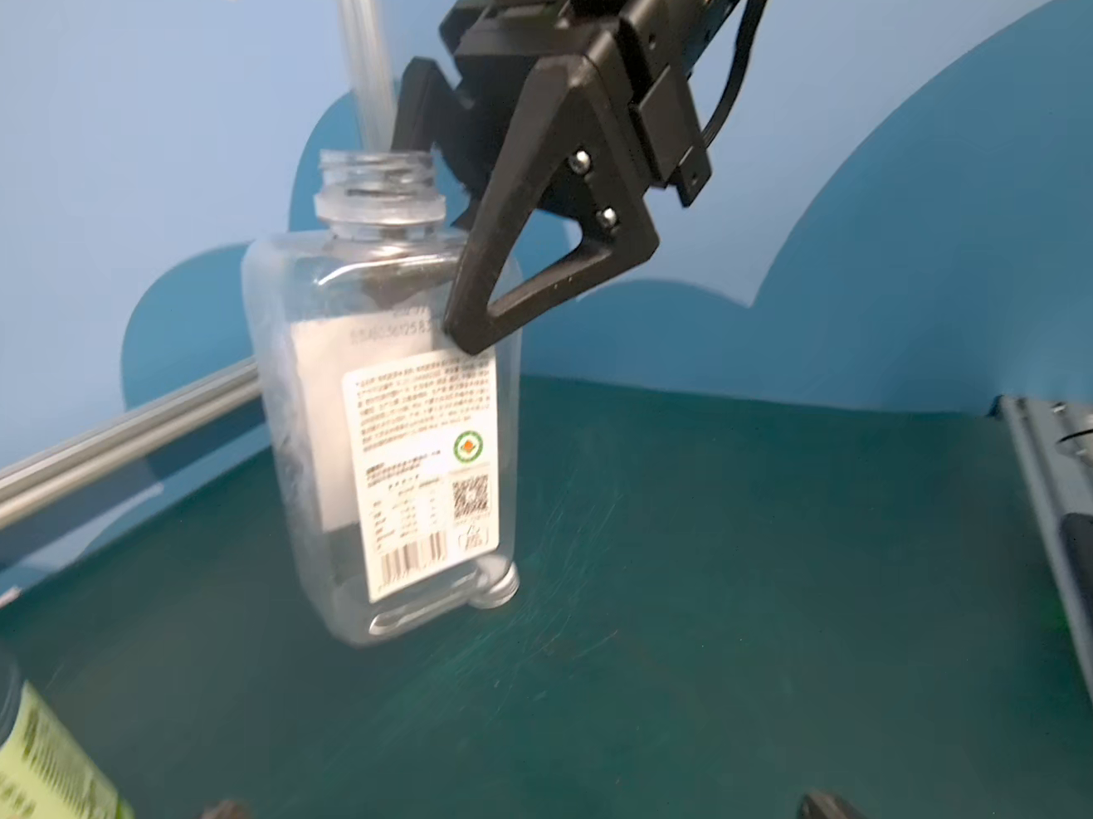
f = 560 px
How much jaw opening does the bottle at pixel (x=389, y=414) require? ~0.087 m
How long would the bottle at pixel (x=389, y=414) be if I held it up to a ruler? ~0.158 m
